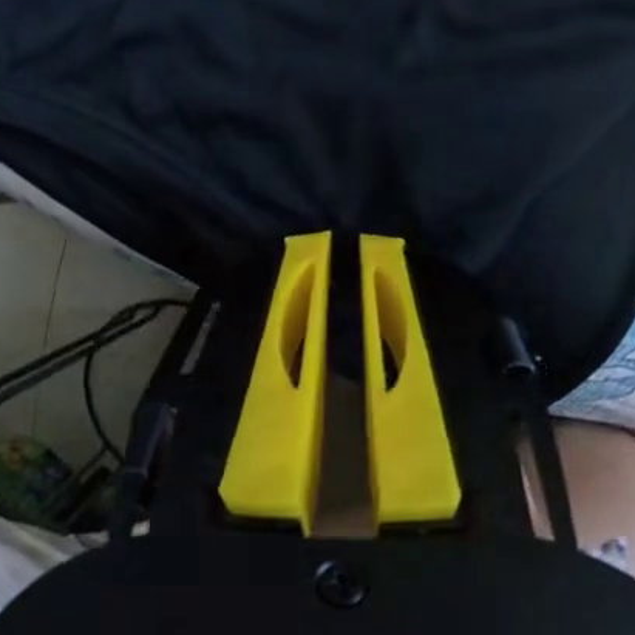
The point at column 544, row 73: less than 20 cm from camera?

Yes

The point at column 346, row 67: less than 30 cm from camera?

Yes

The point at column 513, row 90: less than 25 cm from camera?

Yes

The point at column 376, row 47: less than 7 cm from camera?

No

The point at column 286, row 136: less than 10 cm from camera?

No

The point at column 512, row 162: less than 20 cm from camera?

Yes

